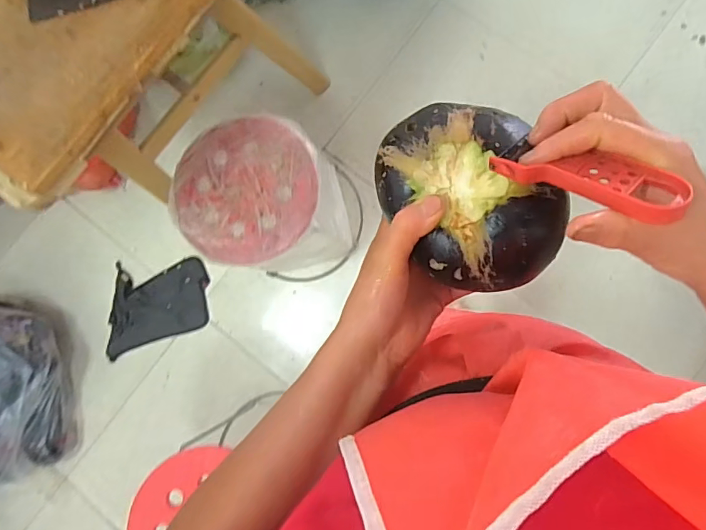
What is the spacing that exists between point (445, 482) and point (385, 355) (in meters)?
0.124

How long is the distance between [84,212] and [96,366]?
543 mm

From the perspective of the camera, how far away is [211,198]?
101.6 cm

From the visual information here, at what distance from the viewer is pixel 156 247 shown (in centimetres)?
152.2

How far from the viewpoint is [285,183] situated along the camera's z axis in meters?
0.991

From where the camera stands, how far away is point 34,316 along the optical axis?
4.539 ft

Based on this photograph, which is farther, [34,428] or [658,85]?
[34,428]

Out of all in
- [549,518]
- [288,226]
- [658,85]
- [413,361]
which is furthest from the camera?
[658,85]

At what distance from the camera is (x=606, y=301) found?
3.901 feet

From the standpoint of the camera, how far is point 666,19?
1.213 meters

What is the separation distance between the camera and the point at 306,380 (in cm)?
33.5

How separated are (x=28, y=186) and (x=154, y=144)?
0.340 m

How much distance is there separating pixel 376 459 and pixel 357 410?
9.9 centimetres

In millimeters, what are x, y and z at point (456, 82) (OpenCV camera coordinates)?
(307, -537, 1341)

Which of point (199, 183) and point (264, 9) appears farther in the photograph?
point (264, 9)

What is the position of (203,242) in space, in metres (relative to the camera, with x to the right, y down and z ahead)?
(-0.299, -0.050, 1.019)

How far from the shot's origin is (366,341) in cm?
32.3

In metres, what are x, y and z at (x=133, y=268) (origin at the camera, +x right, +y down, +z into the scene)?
(-0.638, 0.003, 1.503)

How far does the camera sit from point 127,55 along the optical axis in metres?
0.718

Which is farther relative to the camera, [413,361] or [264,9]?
[264,9]

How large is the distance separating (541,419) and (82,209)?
160.3 cm

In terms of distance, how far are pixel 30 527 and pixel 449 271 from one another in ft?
6.158

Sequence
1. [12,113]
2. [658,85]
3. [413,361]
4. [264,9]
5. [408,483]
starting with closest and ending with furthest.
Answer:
[408,483] < [413,361] < [12,113] < [658,85] < [264,9]
